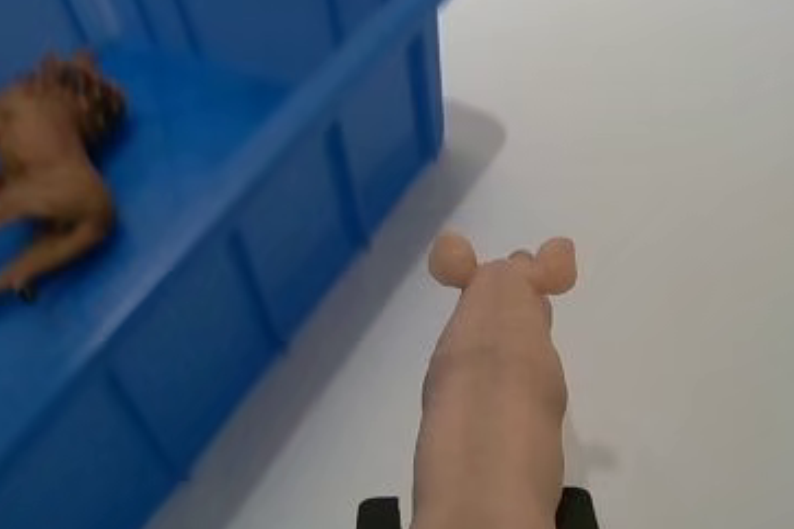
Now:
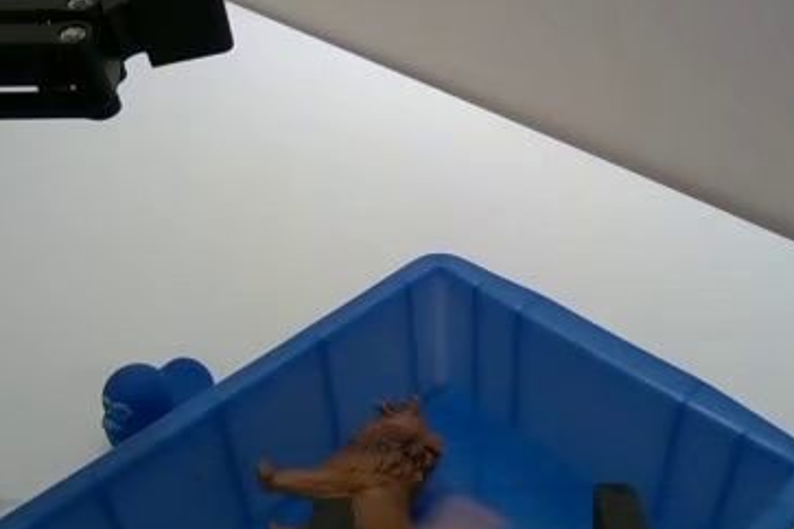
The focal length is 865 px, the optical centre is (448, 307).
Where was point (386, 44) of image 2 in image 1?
out of view
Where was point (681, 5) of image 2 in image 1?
out of view
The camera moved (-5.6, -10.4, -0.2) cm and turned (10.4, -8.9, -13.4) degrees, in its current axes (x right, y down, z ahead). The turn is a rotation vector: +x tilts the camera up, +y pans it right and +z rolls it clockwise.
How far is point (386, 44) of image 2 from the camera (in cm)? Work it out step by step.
In image 1: out of view, so can't triangulate
Depth: about 65.9 cm
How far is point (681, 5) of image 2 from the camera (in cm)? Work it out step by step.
In image 1: out of view, so can't triangulate
Depth: about 48.4 cm
